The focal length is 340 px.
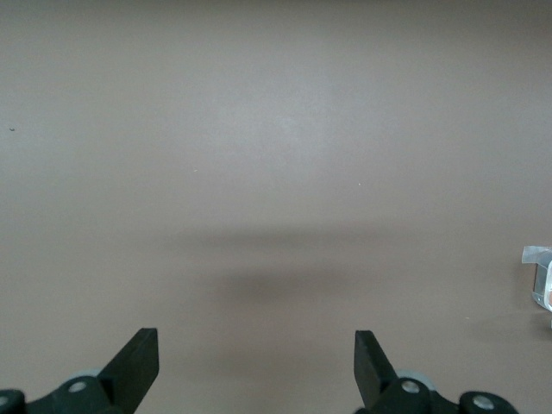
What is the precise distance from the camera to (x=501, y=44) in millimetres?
528

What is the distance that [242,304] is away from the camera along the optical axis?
589 mm

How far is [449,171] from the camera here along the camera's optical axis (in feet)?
1.821

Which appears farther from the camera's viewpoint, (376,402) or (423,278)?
(423,278)

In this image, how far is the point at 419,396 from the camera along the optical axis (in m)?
0.100

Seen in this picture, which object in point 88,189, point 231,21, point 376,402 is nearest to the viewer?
point 376,402

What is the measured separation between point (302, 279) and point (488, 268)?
0.324 meters

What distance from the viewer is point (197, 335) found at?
0.598 meters

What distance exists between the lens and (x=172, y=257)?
580 mm

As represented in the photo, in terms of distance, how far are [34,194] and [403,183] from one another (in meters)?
0.628

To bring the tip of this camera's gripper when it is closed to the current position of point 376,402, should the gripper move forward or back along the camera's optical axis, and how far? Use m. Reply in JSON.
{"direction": "back", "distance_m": 0.064}

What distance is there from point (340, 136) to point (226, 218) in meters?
0.234

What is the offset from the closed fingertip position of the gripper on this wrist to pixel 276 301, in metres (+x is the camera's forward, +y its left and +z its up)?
(0.424, -0.006, -0.097)

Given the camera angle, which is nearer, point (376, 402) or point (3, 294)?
point (376, 402)

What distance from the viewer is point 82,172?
0.562 meters

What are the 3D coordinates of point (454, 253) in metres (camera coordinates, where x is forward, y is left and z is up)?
(0.573, -0.302, -0.073)

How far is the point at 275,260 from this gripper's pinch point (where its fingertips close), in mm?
415

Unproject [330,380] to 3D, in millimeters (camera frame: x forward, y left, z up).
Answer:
(606, -95, -310)

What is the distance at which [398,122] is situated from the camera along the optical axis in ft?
1.790

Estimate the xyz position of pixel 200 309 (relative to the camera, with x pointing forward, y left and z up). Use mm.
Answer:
(591, 139, -175)

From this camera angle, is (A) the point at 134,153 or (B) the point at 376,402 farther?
(A) the point at 134,153

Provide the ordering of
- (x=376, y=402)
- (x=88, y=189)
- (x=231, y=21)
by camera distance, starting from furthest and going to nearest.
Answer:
(x=88, y=189) > (x=231, y=21) > (x=376, y=402)

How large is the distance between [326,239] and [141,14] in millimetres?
473

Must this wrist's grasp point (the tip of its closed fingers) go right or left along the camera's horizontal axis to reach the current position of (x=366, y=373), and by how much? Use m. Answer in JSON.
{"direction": "right", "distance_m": 0.045}

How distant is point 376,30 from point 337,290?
432 millimetres

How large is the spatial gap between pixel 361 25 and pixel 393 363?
58.0 cm

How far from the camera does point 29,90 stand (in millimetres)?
545
